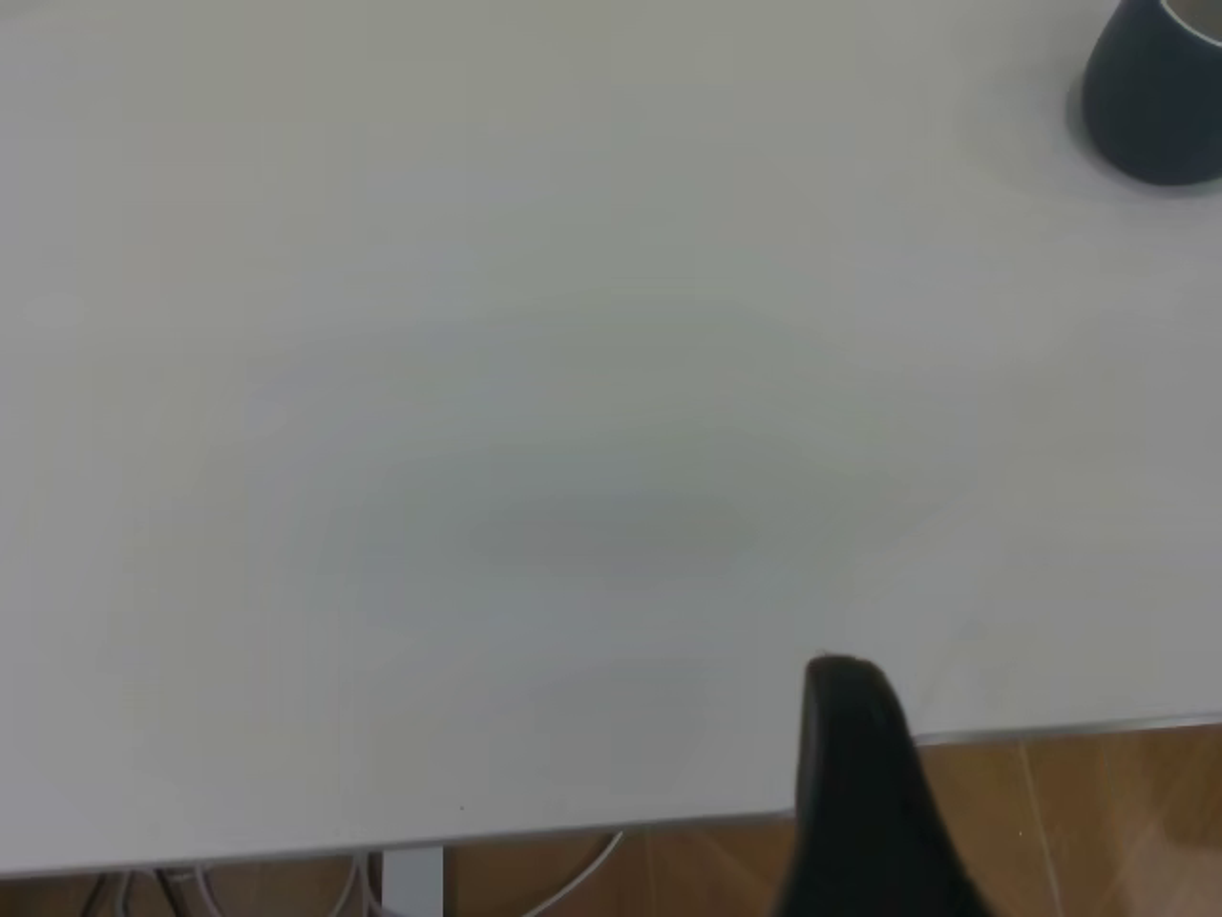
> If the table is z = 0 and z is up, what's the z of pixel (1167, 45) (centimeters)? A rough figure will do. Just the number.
7
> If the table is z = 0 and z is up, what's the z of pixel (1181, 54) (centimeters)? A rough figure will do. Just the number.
7
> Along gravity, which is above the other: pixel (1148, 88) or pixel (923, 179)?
pixel (1148, 88)
